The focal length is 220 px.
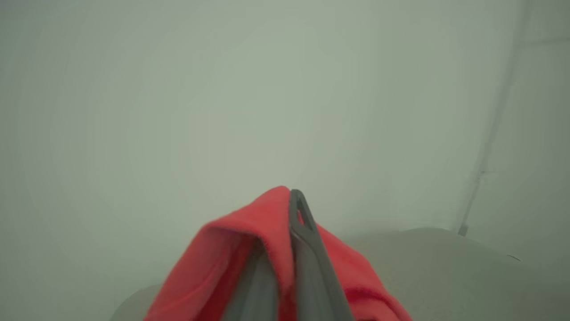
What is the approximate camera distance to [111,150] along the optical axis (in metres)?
0.447

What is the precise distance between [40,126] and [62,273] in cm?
33.4

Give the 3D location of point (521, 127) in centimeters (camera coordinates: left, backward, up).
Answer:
(-84.5, -73.0, 17.8)

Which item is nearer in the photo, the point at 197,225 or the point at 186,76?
the point at 186,76

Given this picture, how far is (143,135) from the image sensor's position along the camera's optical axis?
0.464 m

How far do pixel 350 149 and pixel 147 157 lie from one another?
553 mm

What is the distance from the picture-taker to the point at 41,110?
37.8cm

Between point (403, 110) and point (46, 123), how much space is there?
2.835 ft

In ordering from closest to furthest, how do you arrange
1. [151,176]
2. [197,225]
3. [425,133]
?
[151,176]
[197,225]
[425,133]

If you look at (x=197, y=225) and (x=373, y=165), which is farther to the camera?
(x=373, y=165)

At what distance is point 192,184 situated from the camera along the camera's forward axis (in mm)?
543

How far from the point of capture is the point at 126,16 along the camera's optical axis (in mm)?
385

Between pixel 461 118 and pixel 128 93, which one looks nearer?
pixel 128 93

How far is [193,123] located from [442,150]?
819mm

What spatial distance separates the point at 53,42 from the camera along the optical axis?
35.5 centimetres

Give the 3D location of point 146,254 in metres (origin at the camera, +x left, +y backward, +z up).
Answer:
(0.350, -0.554, -0.196)

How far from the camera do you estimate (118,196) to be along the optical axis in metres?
0.482

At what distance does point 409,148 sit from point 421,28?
1.145ft

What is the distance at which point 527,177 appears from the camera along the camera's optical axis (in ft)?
2.489

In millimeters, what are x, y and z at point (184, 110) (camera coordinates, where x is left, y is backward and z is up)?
(217, -478, 147)

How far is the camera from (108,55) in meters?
0.394

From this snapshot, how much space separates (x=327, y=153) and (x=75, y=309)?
0.776 m

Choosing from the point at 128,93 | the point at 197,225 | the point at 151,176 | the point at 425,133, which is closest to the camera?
the point at 128,93
